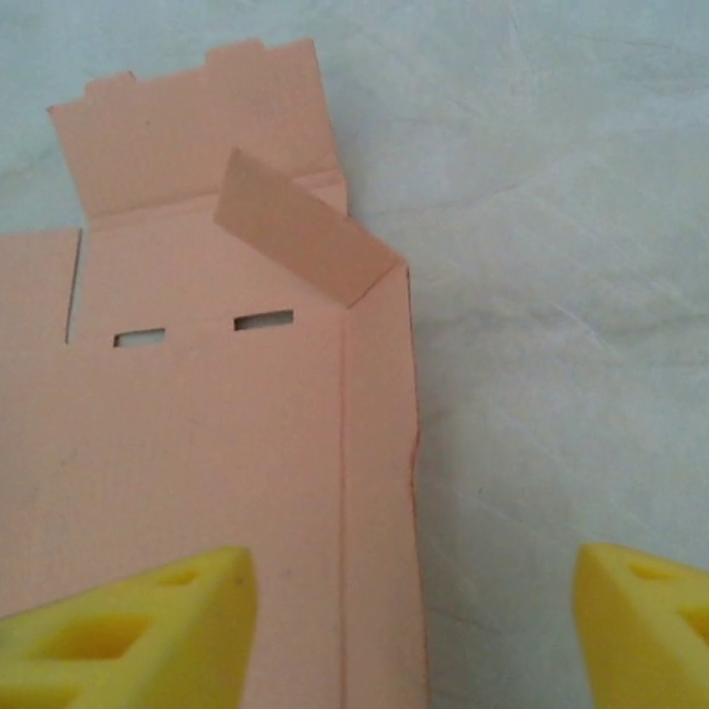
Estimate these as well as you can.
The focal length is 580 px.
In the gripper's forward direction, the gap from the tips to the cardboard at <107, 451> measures 8.1 cm.
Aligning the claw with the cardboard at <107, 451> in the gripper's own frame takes 9.5 cm to the left and 3.4 cm down.
